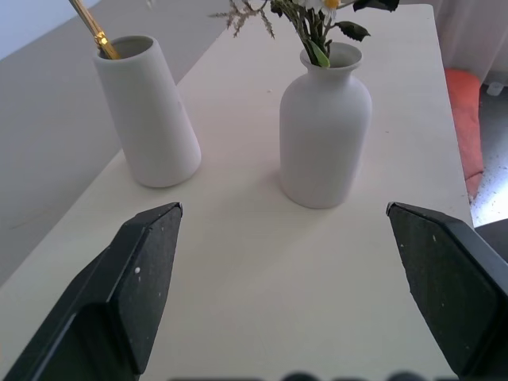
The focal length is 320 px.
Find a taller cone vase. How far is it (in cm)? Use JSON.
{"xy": [148, 110], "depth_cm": 27.9}
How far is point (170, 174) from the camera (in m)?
0.328
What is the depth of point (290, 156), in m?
0.278
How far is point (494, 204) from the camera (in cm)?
104.9
